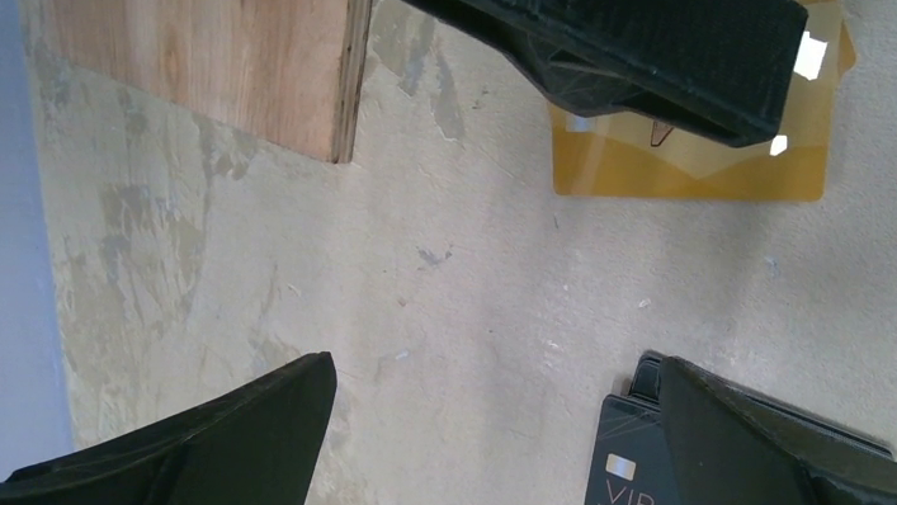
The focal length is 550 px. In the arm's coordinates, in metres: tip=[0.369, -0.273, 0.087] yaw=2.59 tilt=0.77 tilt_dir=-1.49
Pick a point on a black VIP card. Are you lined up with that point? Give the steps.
Black VIP card: pixel (632, 496)
Where the gripper would land, going straight down: (594, 304)
Error right in the picture ≈ 0.022 m
Error up in the picture ≈ -0.072 m
Picture right, in the arm's axes = (cos(yaw), sin(yaw)) = (cos(2.59), sin(2.59)) = (-0.852, 0.524)
Picture up, in the arm's axes = (-sin(yaw), cos(yaw)) = (-0.524, -0.852)
Move = error right × picture right + error up × picture up = 0.022 × (-0.852, 0.524) + (-0.072) × (-0.524, -0.852) = (0.019, 0.073) m
New position = tip + move = (0.369, -0.273) + (0.019, 0.073) = (0.388, -0.200) m
Distance to move = √(0.019² + 0.073²) = 0.075 m
Lined up (within 0.02 m)? 0.075 ≥ 0.02, so no
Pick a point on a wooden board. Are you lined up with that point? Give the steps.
Wooden board: pixel (236, 41)
Where the gripper would land, going straight down: (594, 304)
Error right in the picture ≈ -0.166 m
Error up in the picture ≈ 0.103 m
Picture right, in the arm's axes = (cos(yaw), sin(yaw)) = (cos(2.59), sin(2.59)) = (-0.852, 0.524)
Picture up, in the arm's axes = (-sin(yaw), cos(yaw)) = (-0.524, -0.852)
Move = error right × picture right + error up × picture up = -0.166 × (-0.852, 0.524) + 0.103 × (-0.524, -0.852) = (0.087, -0.175) m
New position = tip + move = (0.369, -0.273) + (0.087, -0.175) = (0.456, -0.448) m
Distance to move = √(0.087² + (-0.175)²) = 0.195 m
Lined up (within 0.02 m)? 0.195 ≥ 0.02, so no
